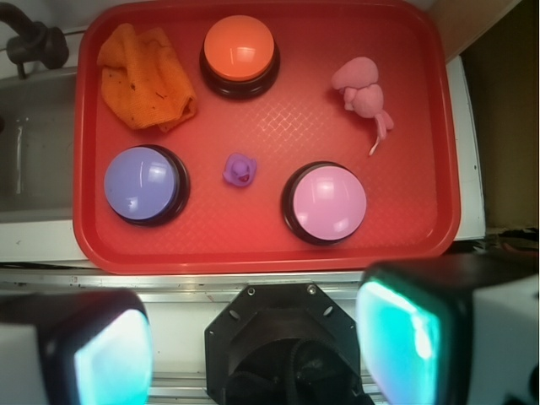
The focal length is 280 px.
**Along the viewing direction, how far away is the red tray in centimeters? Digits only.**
30.0

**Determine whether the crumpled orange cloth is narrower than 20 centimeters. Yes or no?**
Yes.

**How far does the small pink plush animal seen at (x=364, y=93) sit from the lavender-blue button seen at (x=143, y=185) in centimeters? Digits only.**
23.9

